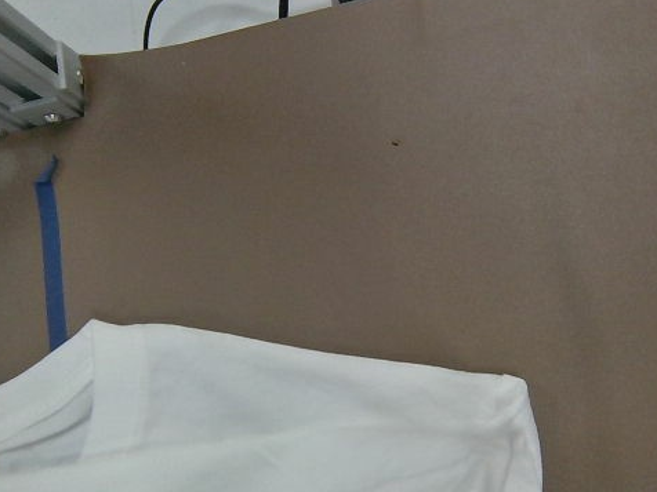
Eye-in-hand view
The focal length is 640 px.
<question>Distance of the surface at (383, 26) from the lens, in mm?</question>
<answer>325 mm</answer>
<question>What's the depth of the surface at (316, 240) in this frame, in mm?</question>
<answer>311 mm</answer>
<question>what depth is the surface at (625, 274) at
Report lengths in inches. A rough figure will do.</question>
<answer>11 in</answer>
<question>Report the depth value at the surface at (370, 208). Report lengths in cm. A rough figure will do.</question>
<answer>31 cm</answer>
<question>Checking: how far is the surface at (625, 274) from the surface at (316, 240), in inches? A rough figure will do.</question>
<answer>6 in</answer>
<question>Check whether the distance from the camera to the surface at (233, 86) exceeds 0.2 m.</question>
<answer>Yes</answer>
